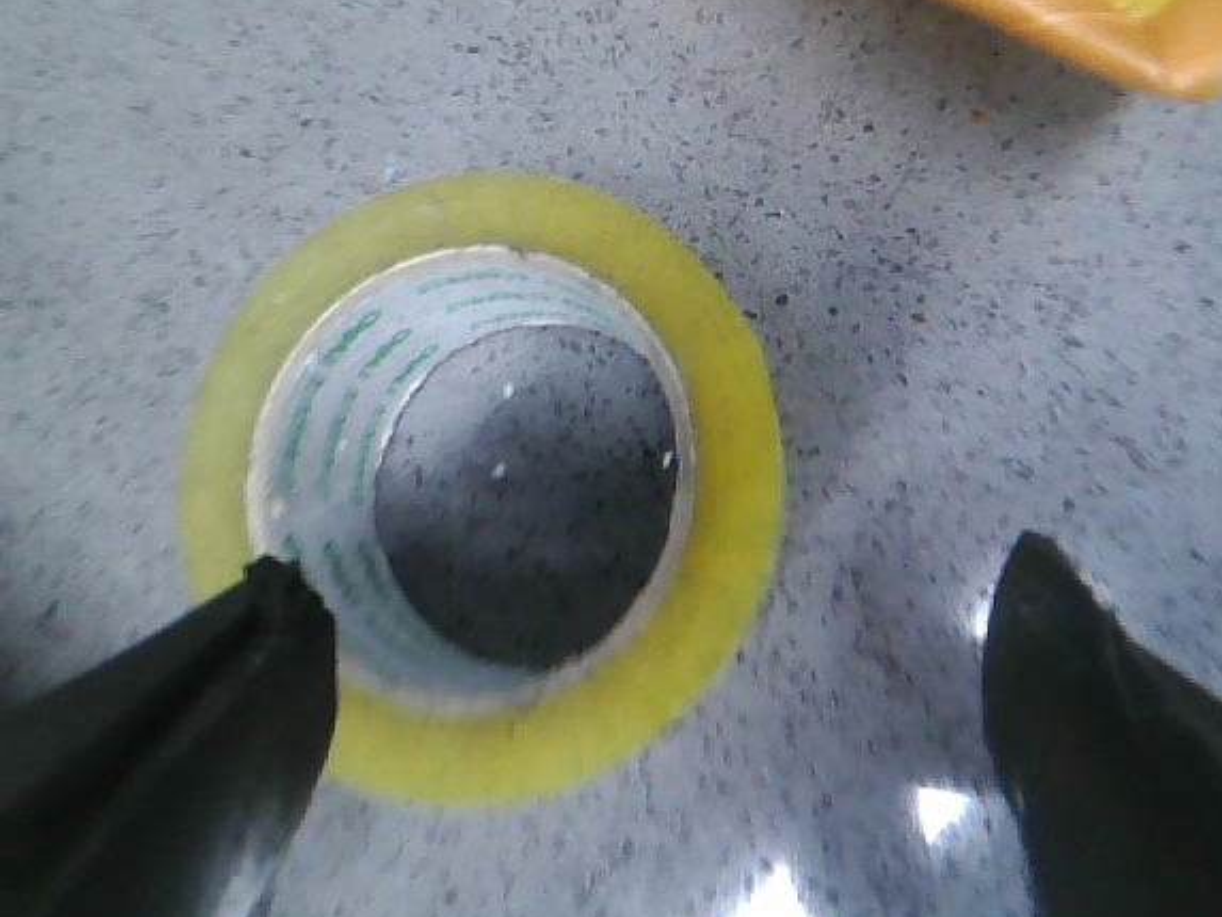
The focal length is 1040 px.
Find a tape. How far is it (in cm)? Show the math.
Pixel: (438, 265)
Endpoints: (307, 239), (669, 721)
Span in pixels = √((669 − 307)² + (721 − 239)²) = 603 px
Real span ≈ 11.1 cm
Depth = focal length × real span / span in pixels = 1040 × 11.1 / 603 = 19.1 cm
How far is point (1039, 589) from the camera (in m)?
0.106
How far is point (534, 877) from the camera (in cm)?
21.9
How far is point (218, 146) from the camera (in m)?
0.259
